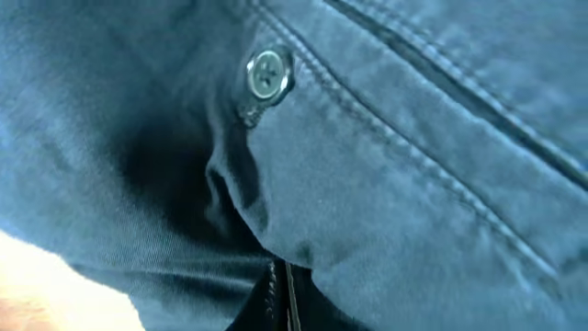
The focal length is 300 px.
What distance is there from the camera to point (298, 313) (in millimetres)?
61

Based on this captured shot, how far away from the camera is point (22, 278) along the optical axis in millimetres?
164

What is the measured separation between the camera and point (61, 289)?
15.2cm

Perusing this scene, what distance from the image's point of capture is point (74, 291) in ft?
0.48

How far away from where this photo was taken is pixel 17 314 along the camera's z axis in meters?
0.16

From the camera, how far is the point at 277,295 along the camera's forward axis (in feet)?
0.23

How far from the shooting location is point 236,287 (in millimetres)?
113

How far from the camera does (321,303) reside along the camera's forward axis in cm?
6.5
